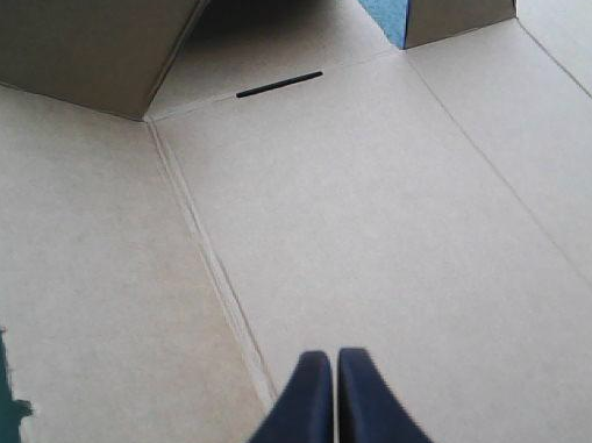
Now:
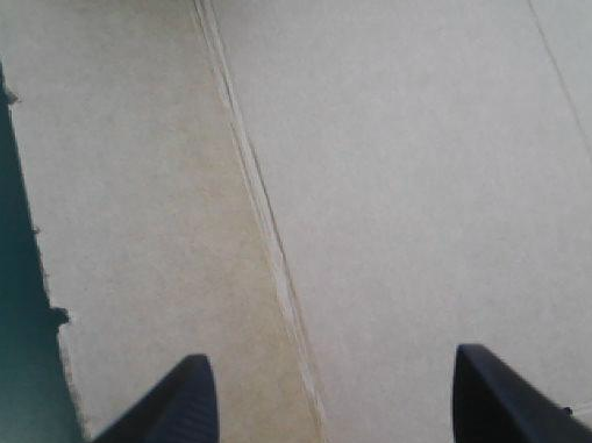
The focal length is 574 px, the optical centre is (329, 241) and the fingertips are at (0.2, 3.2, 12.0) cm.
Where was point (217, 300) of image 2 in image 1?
[192, 396]
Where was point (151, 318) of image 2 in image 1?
[122, 411]
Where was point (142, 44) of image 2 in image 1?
[111, 184]
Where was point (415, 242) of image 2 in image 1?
[391, 323]
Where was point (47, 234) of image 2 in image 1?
[13, 333]
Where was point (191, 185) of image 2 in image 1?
[160, 293]
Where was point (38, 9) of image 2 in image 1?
[15, 158]
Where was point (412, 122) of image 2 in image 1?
[368, 220]
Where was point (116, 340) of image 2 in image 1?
[83, 432]
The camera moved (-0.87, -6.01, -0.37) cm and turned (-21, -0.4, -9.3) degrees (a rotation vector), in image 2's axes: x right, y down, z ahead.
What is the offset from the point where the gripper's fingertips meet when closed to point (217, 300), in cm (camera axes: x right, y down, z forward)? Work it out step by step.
In image 1: (192, 396)
Lens distortion: small
With the camera's turn undone = (192, 396) rotated by (21, 0.4, 9.3) degrees = (194, 159)
Parallax in y = 159 − 300 = -141 px
Pixels from centre = 159 − 241 = -82 px
Depth = (focal length × move down − pixels from centre × move ahead) / parallax = (574 × (-6.01) − (-82) × (-0.37)) / (-141) = (-3449.74 − 30.34) / (-141) = -3480.08 / (-141) = 24.7 cm
Right of the camera = (x − centre x) × depth / focal length = (217 − 329) × 24.7 / 574 = -4.8 cm
Down from the camera = (y − centre y) × depth / focal length = (300 − 241) × 24.7 / 574 = 2.5 cm
From the fingertips = (right, down, depth) − fingertips = (-4.8, 2.5, 24.7) − (0.2, 3.2, 12.0) = (-5.0, -0.7, 12.7) cm
If I closed now, would that point be between the fingertips? no
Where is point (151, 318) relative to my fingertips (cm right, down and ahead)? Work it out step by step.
In image 1: (122, 411)
Lens distortion: small
With the camera's turn undone = (122, 411) rotated by (21, 0.4, 9.3) degrees = (125, 163)
Parallax in y = 163 − 318 = -155 px
Pixels from centre = 163 − 241 = -78 px
Depth = (focal length × move down − pixels from centre × move ahead) / parallax = (574 × (-6.01) − (-78) × (-0.37)) / (-155) = (-3449.74 − 28.86) / (-155) = -3478.6 / (-155) = 22.4 cm
Right of the camera = (x − centre x) × depth / focal length = (151 − 329) × 22.4 / 574 = -6.9 cm
Down from the camera = (y − centre y) × depth / focal length = (318 − 241) × 22.4 / 574 = 3.0 cm
From the fingertips = (right, down, depth) − fingertips = (-6.9, 3.0, 22.4) − (0.2, 3.2, 12.0) = (-7.1, -0.2, 10.4) cm
If I closed now, would that point be between the fingertips? no
